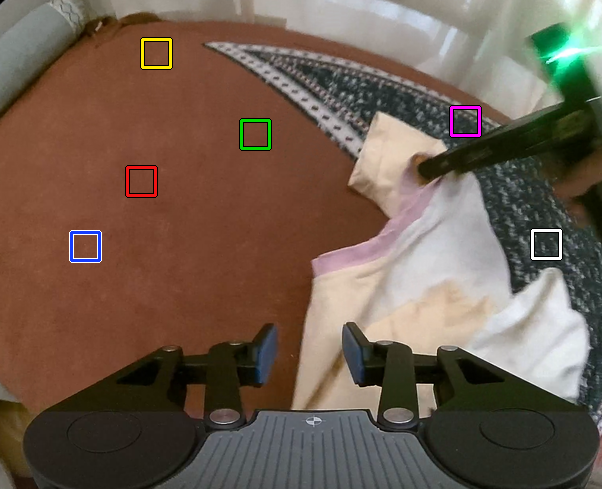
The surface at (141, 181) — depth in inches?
9.9 inches.
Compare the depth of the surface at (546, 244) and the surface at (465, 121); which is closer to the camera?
The surface at (546, 244).
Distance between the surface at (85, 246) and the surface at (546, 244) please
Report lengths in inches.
20.2 inches.
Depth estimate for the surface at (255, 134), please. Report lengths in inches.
11.6 inches.
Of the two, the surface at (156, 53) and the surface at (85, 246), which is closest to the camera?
The surface at (85, 246).
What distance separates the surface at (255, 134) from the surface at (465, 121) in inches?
12.9 inches.
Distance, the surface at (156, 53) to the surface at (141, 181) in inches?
11.9 inches.
